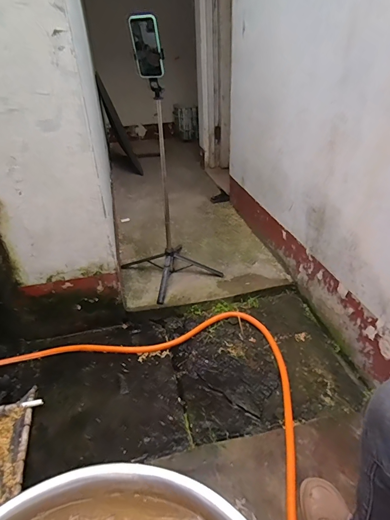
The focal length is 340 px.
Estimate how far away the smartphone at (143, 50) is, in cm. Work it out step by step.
Opposite edges: (141, 12), (153, 79)
Physical span parallel to the image plane ≈ 19.8 cm
Span in the image = √((153 - 141)² + (79 - 12)²) = 68 px
Depth = focal length × physical span / span in the image = 340 × 19.8 / 68 = 99.0 cm
